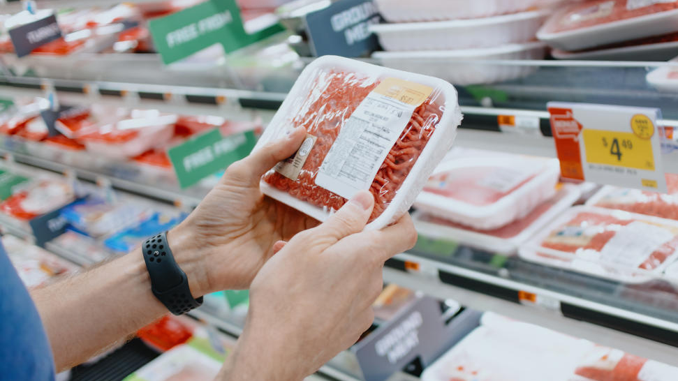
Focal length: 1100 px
What depth does the camera see the white plastic tray at <419, 165> at? Roughly is fine.
Answer: about 924 mm
If you stretched a string from the point at <362, 258> straight to the yellow price tag at <618, 149>, how long would it be? Roughly is fine.
Answer: about 284 mm
So is the ground beef at <329, 126> further from the camera than 2300 mm, would you say?
Answer: no
Is the camera closer to the point at <348, 40> than to the yellow price tag at <618, 149>?
Answer: no
the depth at the black smartwatch at <167, 277>? Roughly is fine.
Answer: about 1086 mm
